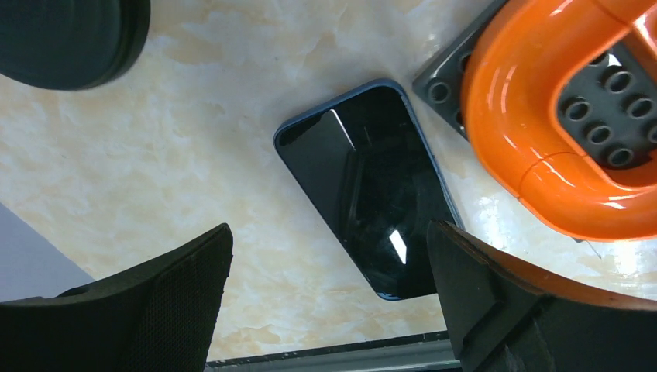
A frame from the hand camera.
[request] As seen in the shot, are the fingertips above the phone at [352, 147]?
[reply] no
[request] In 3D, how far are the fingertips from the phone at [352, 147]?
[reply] 0.044 m
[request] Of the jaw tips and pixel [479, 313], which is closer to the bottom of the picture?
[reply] pixel [479, 313]
